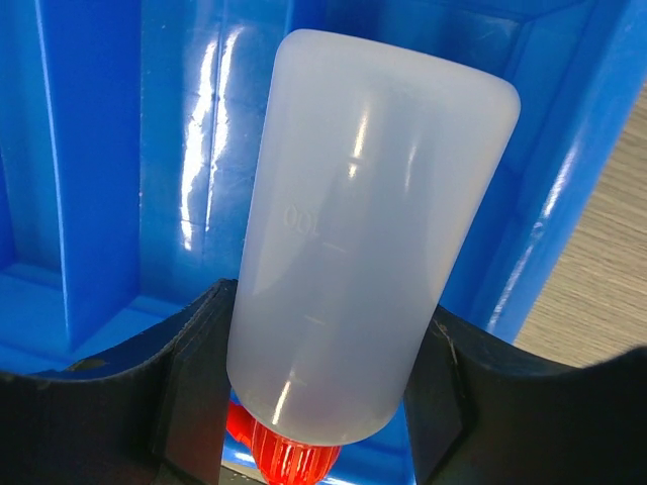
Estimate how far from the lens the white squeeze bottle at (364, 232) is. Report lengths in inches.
3.7 in
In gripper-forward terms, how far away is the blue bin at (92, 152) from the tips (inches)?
2.4 in
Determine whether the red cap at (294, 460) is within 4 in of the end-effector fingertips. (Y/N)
Y
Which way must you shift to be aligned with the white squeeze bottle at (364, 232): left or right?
right
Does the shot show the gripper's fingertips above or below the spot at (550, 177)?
below
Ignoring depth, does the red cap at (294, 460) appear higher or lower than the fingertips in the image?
lower
